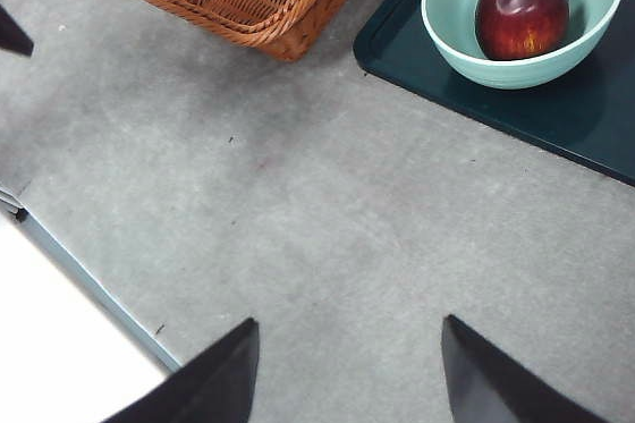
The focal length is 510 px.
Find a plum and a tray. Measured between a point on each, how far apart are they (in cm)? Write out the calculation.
Plum: at (523, 8), depth ≈ 31.7 cm
Tray: at (634, 133), depth ≈ 31.5 cm
Difference in the image plane ≈ 10.3 cm
Depth difference = 31.7 − 31.5 = 0.2 cm
Distance = √(difference in the image plane² + depth difference²) = √(10.3² + 0.2²) = 10.3 cm
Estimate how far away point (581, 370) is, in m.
0.274
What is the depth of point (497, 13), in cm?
32.6
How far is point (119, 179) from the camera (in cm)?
44.1
